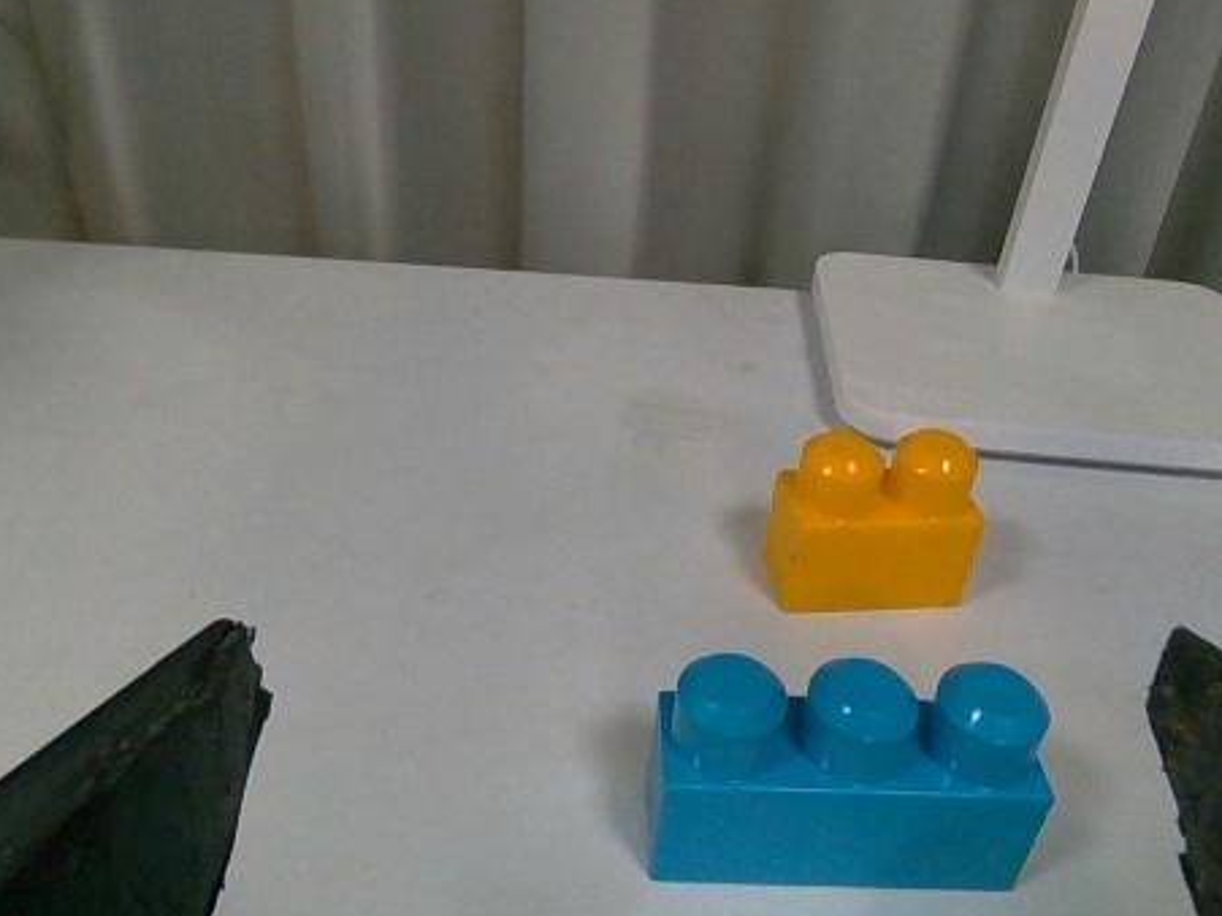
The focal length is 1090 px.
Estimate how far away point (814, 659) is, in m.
0.354
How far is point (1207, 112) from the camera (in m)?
0.618
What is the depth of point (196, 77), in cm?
61.8
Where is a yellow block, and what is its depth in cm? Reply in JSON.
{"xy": [868, 535], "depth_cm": 35.4}
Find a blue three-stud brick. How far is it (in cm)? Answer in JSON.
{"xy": [844, 784], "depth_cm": 25.9}
